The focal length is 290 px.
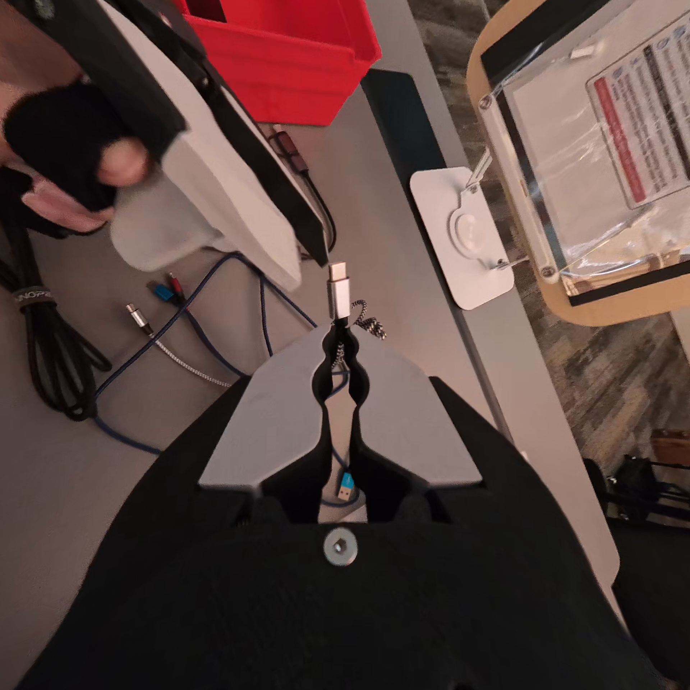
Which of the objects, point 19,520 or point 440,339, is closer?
point 19,520

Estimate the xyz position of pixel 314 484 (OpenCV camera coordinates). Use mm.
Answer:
(-8, 35, 73)

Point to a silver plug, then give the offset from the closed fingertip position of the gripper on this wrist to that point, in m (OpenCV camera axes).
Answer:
(136, 317), offset (-0.170, -0.015, 0.093)

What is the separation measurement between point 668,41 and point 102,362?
0.532 meters

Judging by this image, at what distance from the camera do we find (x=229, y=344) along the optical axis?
286mm

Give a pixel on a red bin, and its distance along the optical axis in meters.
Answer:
(280, 56), 0.259 meters

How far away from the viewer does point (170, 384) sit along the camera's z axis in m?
0.258

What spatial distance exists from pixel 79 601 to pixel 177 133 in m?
0.107

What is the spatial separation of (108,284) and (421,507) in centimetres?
30.1

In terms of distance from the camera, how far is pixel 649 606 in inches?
25.54

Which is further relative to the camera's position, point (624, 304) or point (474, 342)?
point (474, 342)

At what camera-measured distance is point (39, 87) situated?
0.104 metres

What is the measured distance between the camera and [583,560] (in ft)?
0.170

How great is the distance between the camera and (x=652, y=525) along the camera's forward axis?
603 millimetres

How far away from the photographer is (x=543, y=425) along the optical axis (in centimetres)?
49.6

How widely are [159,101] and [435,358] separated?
0.383 m

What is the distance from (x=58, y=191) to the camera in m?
0.123

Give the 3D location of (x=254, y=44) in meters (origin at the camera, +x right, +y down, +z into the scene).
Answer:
(-0.076, -0.252, 0.242)

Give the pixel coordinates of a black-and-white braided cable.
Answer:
(369, 323)

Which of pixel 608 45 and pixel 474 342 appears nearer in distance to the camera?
pixel 608 45
